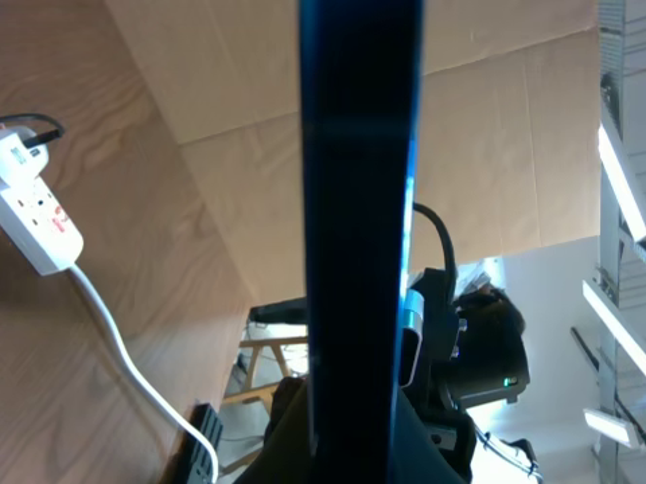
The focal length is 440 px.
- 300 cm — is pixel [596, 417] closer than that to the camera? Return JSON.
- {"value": false}
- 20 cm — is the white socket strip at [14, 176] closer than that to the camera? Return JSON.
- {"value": false}
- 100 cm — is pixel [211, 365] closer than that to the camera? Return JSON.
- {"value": true}
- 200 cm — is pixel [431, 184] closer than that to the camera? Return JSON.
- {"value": true}
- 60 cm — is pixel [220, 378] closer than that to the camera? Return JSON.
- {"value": false}
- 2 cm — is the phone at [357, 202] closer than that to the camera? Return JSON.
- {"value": false}
